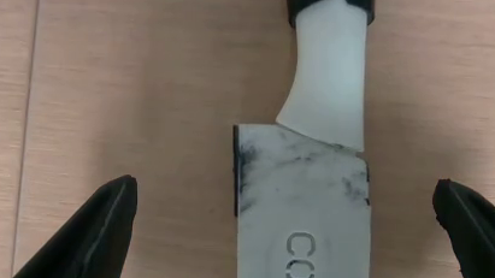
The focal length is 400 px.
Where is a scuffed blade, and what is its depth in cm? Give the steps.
Position in the image: (302, 176)
Endpoints: (239, 266), (367, 266)
Span in pixels = 367 - 239 = 128 px
Real span ≈ 3.8 cm
Distance = focal length · real span / span in pixels = 400 · 3.8 / 128 = 11.9 cm
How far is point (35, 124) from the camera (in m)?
0.137
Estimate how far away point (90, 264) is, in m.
0.092
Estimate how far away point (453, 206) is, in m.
0.112
